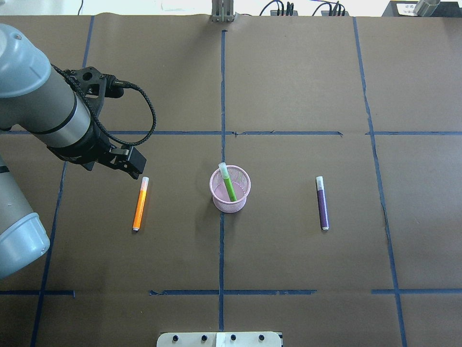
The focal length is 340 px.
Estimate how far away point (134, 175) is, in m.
0.600
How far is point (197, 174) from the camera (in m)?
0.856
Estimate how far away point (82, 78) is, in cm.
49.5
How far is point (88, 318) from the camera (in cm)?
73.5
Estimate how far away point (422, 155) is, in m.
0.882
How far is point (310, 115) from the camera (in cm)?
92.2
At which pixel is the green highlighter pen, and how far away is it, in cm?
(223, 167), 75.4 cm
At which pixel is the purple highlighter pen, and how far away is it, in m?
(323, 206), 0.817 m
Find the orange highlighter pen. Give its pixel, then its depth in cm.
(144, 183), 84.1 cm
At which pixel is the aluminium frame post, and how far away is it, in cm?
(222, 10), 99.2 cm
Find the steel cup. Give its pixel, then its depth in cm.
(424, 8), 107.4 cm
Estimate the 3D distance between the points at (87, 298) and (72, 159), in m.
0.405
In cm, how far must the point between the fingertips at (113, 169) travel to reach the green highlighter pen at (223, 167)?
23.8
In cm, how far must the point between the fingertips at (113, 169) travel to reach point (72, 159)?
13.8
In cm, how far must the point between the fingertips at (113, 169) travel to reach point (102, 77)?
18.9
